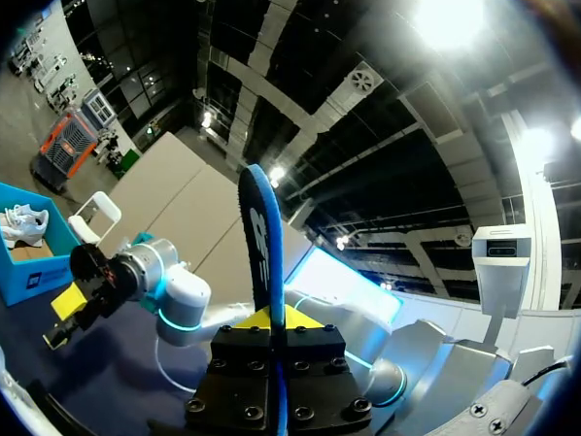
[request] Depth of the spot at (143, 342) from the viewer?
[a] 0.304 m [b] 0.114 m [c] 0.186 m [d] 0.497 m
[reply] d
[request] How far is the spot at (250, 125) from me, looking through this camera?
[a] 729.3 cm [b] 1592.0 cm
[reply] a
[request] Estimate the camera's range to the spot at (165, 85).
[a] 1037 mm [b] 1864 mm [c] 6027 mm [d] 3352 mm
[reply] c
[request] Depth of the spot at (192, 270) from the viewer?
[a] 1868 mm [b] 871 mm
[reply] a
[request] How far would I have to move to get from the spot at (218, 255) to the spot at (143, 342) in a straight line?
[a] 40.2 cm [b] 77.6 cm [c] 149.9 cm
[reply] c
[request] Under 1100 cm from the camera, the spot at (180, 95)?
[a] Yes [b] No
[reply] a
